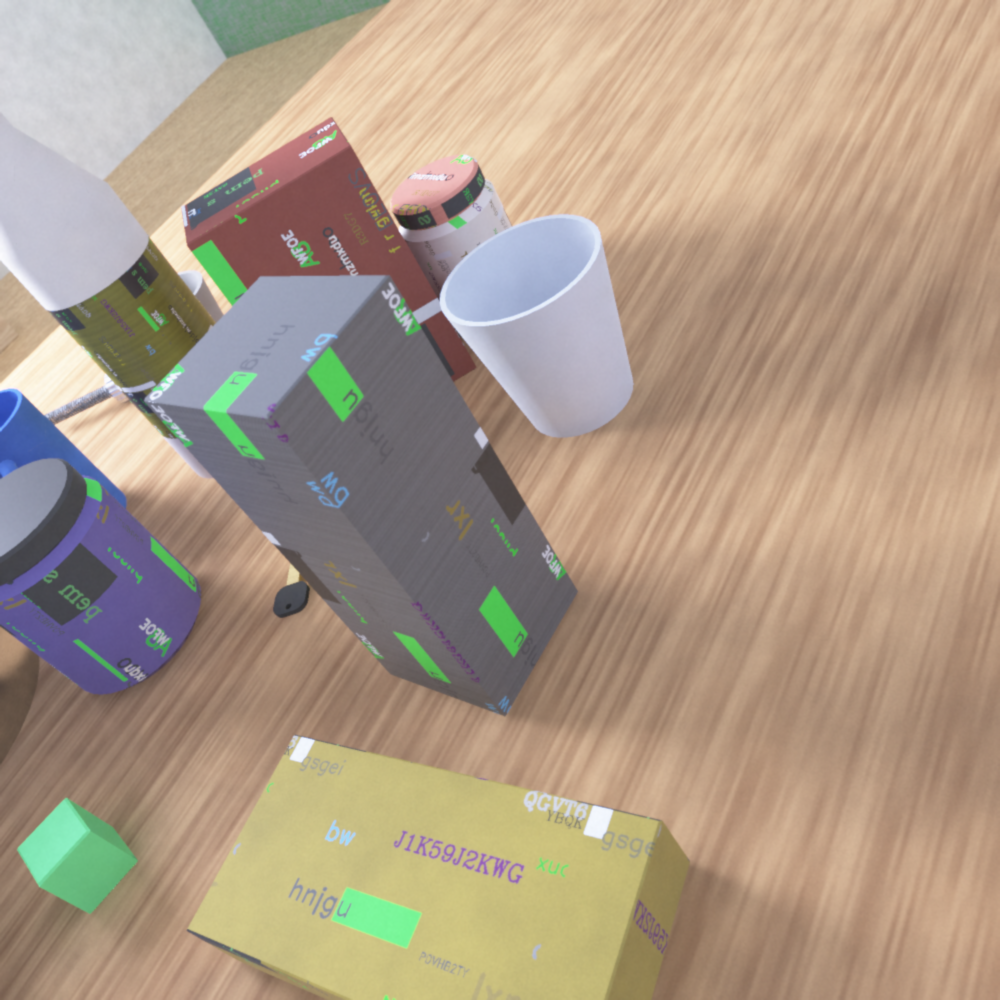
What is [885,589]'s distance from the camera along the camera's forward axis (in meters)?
0.381

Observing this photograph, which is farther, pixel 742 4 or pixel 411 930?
pixel 742 4

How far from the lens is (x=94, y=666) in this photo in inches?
20.26

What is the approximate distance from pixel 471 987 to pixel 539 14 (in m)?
0.981

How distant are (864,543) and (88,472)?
1.660ft

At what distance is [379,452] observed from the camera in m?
0.335

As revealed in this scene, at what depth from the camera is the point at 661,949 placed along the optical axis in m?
0.320

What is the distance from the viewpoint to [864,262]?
20.50 inches

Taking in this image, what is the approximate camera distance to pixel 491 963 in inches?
12.13

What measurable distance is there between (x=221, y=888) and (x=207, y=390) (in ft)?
0.648

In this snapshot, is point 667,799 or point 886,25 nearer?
point 667,799

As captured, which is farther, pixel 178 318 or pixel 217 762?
pixel 178 318

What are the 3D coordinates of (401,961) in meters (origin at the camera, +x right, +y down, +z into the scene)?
(-0.034, 0.157, 0.322)

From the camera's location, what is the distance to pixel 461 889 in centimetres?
33.0

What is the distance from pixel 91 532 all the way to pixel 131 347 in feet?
0.460

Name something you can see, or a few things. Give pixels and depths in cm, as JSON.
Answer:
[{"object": "cup", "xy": [550, 340], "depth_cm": 46.7}, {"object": "block", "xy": [76, 856], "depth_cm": 42.5}]

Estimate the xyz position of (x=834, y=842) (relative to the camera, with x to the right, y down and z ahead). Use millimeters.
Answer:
(115, 118, 324)

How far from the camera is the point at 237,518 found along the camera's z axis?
0.608 m
